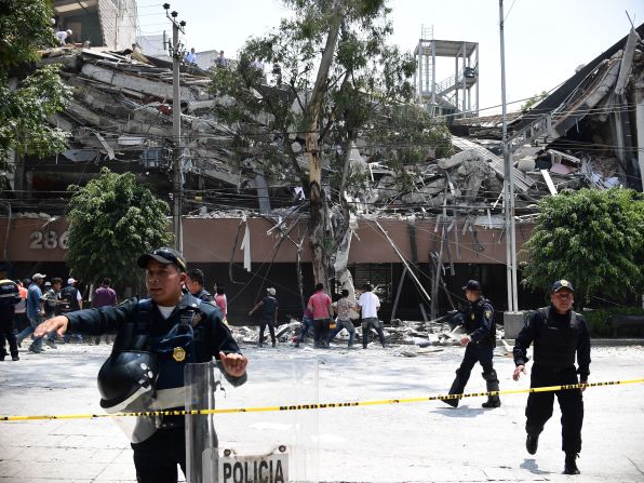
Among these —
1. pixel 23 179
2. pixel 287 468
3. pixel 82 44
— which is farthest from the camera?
pixel 82 44

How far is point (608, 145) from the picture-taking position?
105 feet

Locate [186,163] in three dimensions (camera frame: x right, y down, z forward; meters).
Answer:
(-5.05, -2.90, 28.35)

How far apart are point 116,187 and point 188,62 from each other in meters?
13.9

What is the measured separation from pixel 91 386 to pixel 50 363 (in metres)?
3.59

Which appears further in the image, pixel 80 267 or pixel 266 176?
pixel 266 176

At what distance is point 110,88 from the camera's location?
31.1 metres

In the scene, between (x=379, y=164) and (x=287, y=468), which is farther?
(x=379, y=164)

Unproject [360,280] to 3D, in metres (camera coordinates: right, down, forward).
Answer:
(1.44, 1.46, 28.44)

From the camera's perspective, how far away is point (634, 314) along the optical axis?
21.5 metres

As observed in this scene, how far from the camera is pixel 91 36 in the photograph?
42421 mm

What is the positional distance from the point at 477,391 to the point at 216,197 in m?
19.5

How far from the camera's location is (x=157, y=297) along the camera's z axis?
3988 mm

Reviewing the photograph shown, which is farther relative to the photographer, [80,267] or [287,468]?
[80,267]

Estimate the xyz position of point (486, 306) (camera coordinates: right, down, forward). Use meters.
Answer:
(2.11, 0.83, 9.69)

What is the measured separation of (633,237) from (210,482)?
19.7 meters

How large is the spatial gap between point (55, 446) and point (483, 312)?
17.4ft

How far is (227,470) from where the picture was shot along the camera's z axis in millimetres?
3610

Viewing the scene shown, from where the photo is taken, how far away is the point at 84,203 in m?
22.3

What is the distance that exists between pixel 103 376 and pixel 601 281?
738 inches

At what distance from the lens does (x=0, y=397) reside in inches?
397

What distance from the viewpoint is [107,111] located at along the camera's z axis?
101 ft

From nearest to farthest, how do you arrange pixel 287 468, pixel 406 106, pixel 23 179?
pixel 287 468 < pixel 406 106 < pixel 23 179
